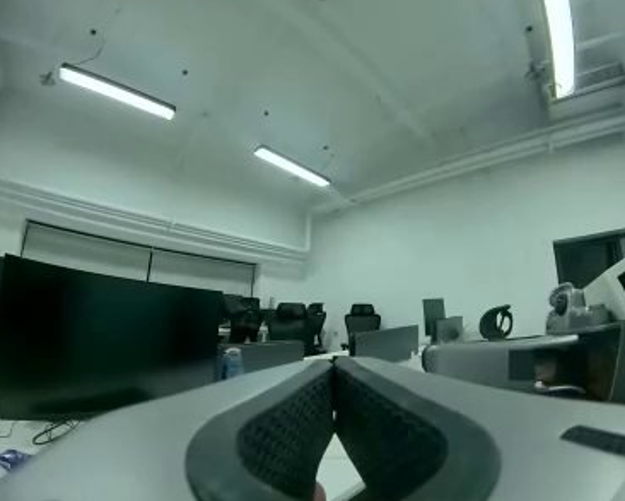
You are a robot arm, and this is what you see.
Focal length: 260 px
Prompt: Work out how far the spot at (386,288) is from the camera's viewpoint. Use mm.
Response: 3747 millimeters.

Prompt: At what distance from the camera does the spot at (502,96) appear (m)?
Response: 2.345 meters.

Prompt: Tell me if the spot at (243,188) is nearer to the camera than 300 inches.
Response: Yes.

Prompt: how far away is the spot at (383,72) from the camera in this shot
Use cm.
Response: 234.2 centimeters.

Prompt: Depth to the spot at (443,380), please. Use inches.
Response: 3.1 inches.

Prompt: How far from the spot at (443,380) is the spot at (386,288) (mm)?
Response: 3852 millimeters.

